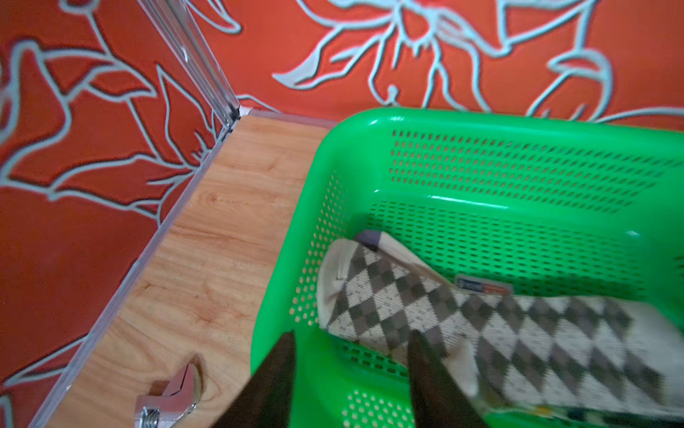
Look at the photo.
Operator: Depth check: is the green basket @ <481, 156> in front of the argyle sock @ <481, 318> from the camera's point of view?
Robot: No.
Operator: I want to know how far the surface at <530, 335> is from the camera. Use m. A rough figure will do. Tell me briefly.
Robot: Maybe 0.20 m.
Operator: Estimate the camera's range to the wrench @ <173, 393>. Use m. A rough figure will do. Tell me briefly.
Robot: 0.22 m from the camera.
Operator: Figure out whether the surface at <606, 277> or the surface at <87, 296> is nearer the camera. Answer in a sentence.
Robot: The surface at <606, 277> is the nearer one.
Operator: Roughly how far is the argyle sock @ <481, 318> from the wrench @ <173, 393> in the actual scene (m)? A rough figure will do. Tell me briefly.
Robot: Around 0.29 m, point to point.
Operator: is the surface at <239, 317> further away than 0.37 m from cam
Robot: No.
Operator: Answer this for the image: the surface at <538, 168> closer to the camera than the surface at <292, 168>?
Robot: Yes.
